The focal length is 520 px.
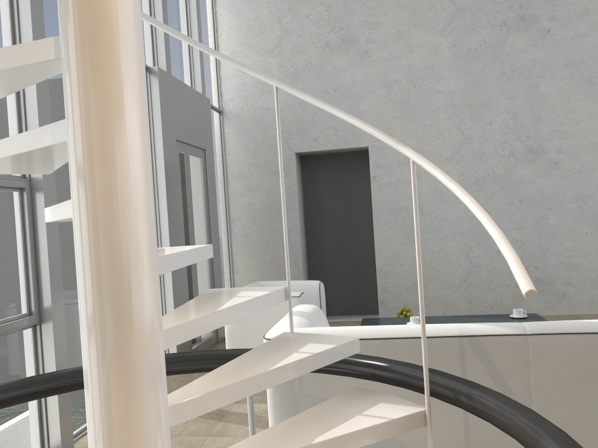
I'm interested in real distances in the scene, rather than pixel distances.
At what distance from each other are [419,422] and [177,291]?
127 inches

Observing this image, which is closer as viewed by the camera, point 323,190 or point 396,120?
point 396,120

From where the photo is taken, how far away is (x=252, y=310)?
6.39ft

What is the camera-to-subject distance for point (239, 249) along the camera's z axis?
6.53 m

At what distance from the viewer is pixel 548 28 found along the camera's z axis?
585 centimetres

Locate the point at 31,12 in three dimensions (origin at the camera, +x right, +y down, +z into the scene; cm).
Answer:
(-151, -120, 293)

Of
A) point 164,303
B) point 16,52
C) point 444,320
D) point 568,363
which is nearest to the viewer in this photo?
point 16,52

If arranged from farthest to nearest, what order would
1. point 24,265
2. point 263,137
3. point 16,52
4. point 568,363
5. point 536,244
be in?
point 263,137, point 536,244, point 24,265, point 568,363, point 16,52

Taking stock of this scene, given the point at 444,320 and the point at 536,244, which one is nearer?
the point at 444,320

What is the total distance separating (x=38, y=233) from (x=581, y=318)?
17.7 ft

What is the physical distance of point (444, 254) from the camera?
610cm

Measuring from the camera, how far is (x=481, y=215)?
1423 mm

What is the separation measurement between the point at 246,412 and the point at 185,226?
209 centimetres

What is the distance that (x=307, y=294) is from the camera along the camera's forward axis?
4.71 metres

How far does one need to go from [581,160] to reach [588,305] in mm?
1634

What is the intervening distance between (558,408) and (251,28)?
5.50m

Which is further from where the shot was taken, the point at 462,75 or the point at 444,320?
the point at 462,75

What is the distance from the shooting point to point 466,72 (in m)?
6.01

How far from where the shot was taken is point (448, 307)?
6.11 m

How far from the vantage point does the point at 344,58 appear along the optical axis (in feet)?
20.5

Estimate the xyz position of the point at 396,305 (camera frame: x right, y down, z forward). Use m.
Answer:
(1.17, 0.98, 6.21)

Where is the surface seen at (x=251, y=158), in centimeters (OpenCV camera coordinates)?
(-60, -81, 648)

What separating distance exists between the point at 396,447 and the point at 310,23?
5.18 m
